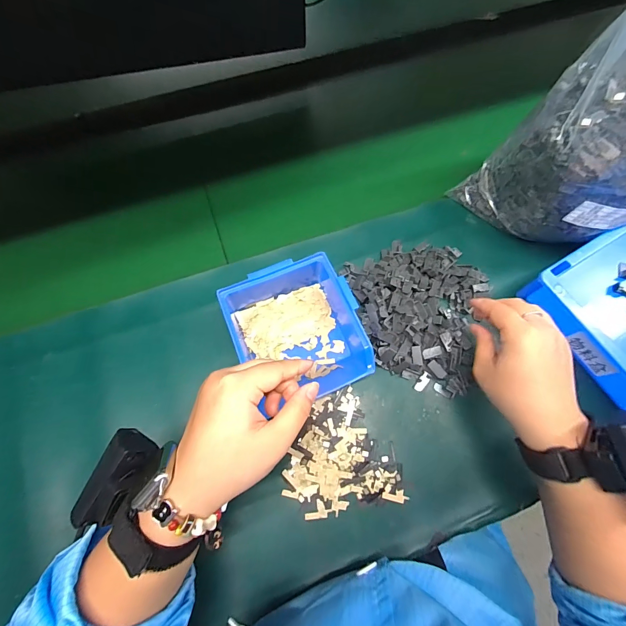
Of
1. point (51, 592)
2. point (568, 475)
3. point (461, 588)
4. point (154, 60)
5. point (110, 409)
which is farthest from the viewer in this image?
point (154, 60)

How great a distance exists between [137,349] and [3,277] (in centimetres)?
22.9

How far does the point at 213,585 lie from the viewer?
32.8cm

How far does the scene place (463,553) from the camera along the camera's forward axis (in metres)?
0.368

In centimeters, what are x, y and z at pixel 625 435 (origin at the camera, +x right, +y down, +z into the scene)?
(21.8, 8.5, 23.7)

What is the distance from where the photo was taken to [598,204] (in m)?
0.331

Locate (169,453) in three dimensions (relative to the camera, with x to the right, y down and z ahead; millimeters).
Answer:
(-105, 103, 249)

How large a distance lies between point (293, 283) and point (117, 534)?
0.277m

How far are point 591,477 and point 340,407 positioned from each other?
0.212m

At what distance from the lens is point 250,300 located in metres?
0.393

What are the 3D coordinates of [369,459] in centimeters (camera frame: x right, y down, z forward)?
(5.8, 15.1, 35.0)

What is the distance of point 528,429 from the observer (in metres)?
0.282

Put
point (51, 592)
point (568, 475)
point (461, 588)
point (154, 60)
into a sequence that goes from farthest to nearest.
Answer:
point (154, 60), point (461, 588), point (568, 475), point (51, 592)

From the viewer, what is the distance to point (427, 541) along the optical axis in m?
0.328

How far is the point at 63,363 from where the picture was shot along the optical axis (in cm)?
38.9

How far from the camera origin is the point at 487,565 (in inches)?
14.41

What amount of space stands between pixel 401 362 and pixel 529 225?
0.221 metres

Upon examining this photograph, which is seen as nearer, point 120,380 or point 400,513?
point 400,513

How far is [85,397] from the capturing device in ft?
1.233

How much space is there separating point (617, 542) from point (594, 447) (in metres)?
0.075

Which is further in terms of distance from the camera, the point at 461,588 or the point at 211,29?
the point at 211,29

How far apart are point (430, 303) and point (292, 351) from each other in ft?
0.553

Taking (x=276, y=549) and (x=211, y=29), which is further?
(x=211, y=29)
